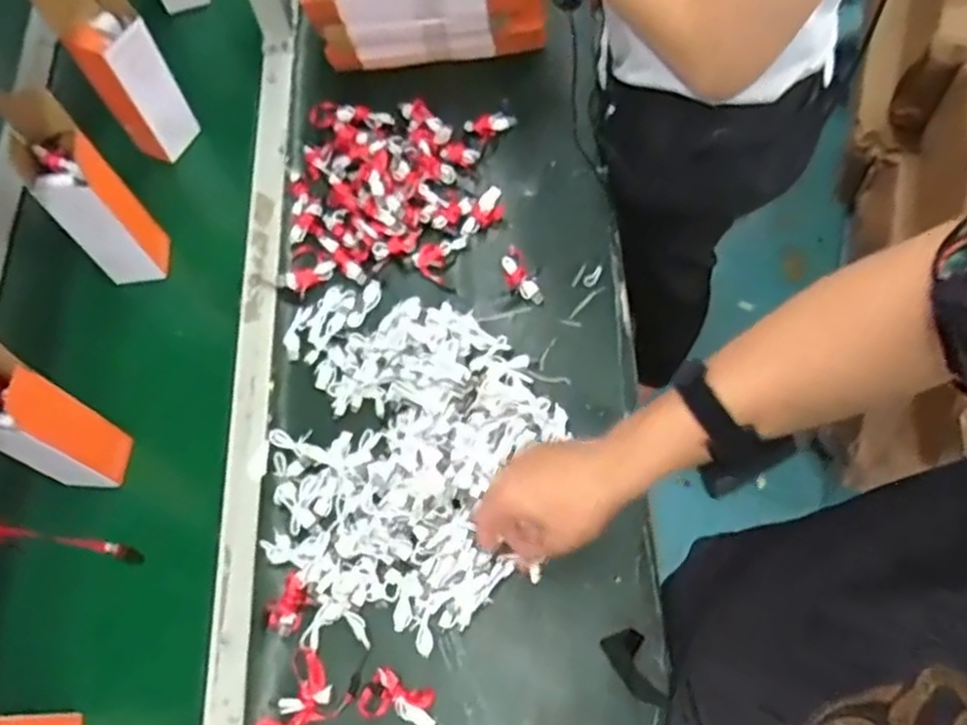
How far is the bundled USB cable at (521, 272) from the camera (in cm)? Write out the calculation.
Edges: (509, 245), (540, 304)
Actual span ≈ 7.6 cm
Span in pixels = √((540 − 509)² + (304 − 245)²) = 67 px
Focal length ≈ 740 px
Depth = focal length × actual span / span in pixels = 740 × 7.6 / 67 = 83.9 cm
